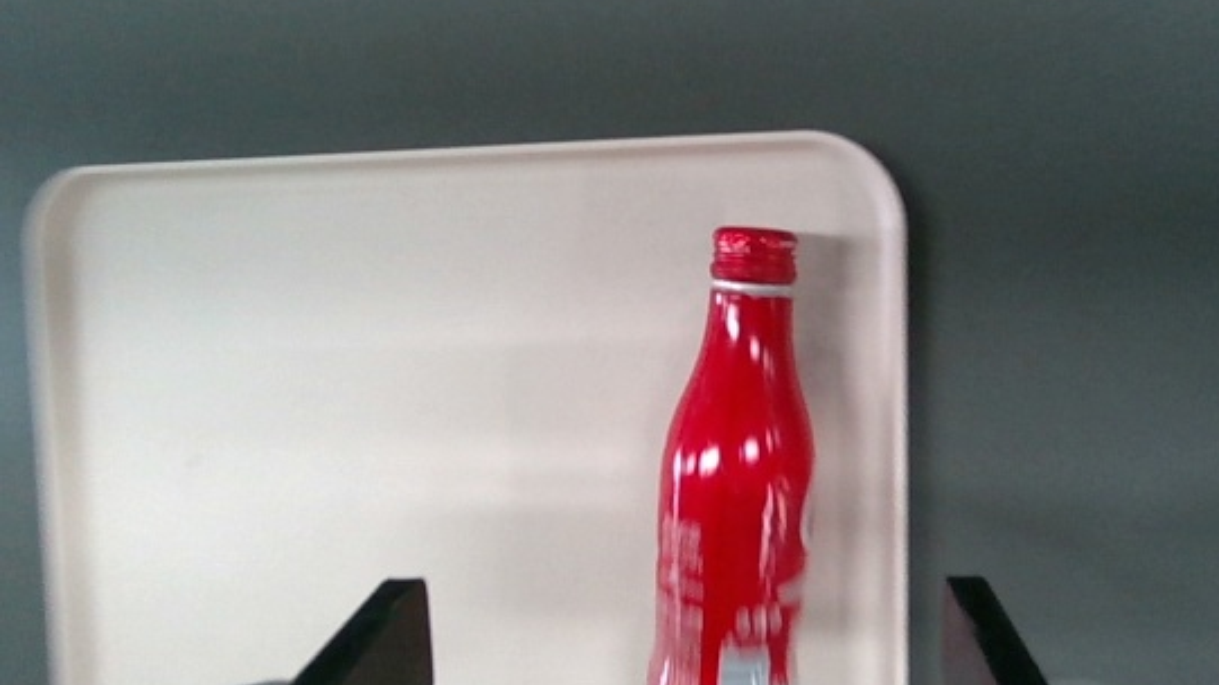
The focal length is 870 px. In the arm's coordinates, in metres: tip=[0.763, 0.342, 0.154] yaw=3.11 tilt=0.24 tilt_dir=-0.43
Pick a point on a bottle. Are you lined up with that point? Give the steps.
Bottle: pixel (733, 514)
Spot straight below the gripper: (795, 441)
Gap right in the picture ≈ -0.018 m
Gap up in the picture ≈ -0.022 m
Picture right, in the arm's axes = (cos(yaw), sin(yaw)) = (cos(3.11), sin(3.11)) = (-1.000, 0.032)
Picture up, in the arm's axes = (-sin(yaw), cos(yaw)) = (-0.032, -1.000)
Move = gap right × picture right + gap up × picture up = -0.018 × (-1.000, 0.032) + (-0.022) × (-0.032, -1.000) = (0.019, 0.021) m
Goal = tip + move = (0.763, 0.342) + (0.019, 0.021) = (0.782, 0.363) m
Length of the move = √(0.019² + 0.021²) = 0.028 m
Lined up (within 0.02 m)? 0.028 ≥ 0.02, so no
